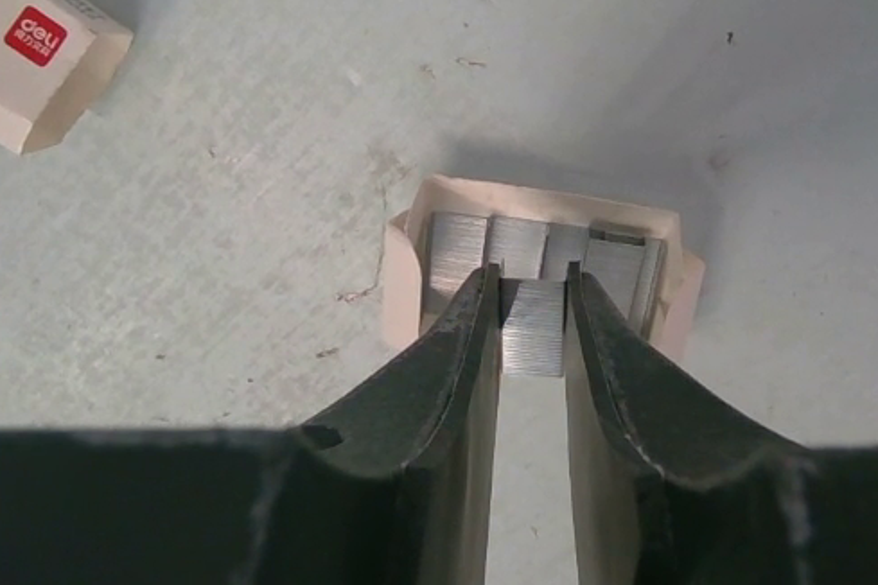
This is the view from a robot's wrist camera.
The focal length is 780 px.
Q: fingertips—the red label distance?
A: 4.0in
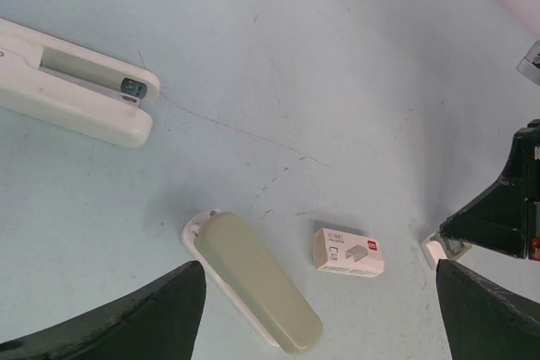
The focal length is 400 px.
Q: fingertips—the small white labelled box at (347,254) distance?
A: 6.1in
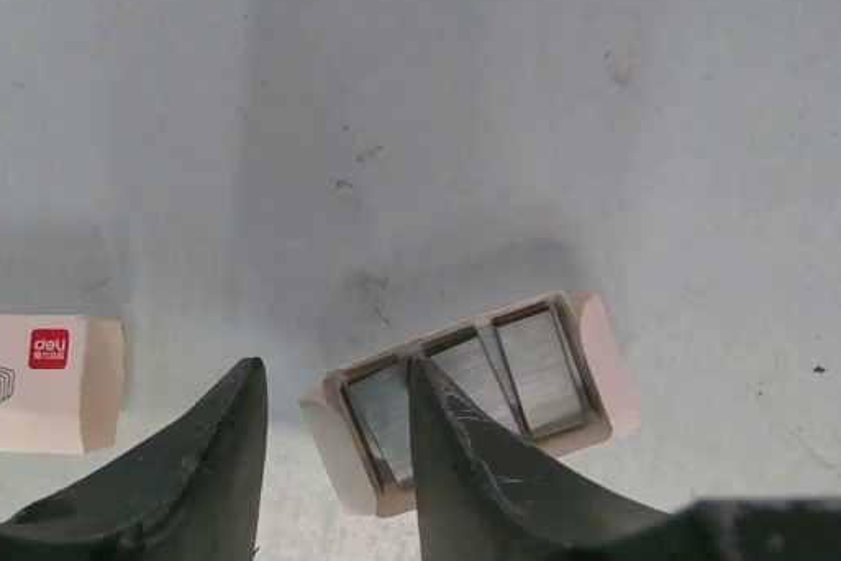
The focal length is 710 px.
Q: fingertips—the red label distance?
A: 2.4in
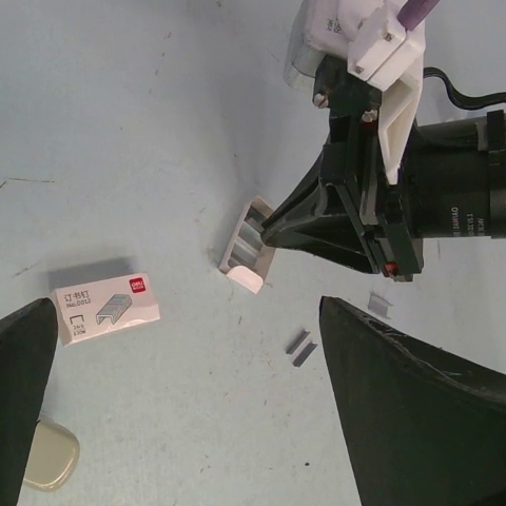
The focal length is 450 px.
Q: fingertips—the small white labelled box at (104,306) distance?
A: 4.2in
